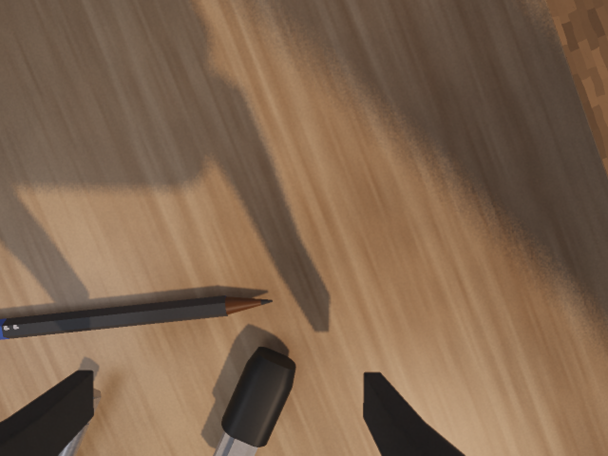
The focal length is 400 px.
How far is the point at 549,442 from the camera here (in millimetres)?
147

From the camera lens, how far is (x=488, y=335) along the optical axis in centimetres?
14.3

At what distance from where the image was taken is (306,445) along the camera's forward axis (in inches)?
5.56

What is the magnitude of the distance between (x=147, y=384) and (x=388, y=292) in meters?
0.09

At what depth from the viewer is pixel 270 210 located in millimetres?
135

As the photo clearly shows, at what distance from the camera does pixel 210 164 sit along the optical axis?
132 mm

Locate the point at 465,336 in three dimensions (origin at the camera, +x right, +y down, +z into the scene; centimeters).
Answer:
(5.4, 3.7, 14.3)

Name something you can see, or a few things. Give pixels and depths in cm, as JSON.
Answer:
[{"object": "plug", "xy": [256, 403], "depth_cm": 12.6}, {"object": "pencil", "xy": [94, 319], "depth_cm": 12.6}]

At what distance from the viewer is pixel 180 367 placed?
0.14 meters

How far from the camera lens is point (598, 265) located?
144 millimetres

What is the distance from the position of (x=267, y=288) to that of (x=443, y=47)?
97 millimetres

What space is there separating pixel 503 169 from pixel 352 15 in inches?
2.76

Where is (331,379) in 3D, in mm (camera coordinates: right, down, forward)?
(9, 52, 140)

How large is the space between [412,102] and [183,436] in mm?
138

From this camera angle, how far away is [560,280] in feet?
0.47
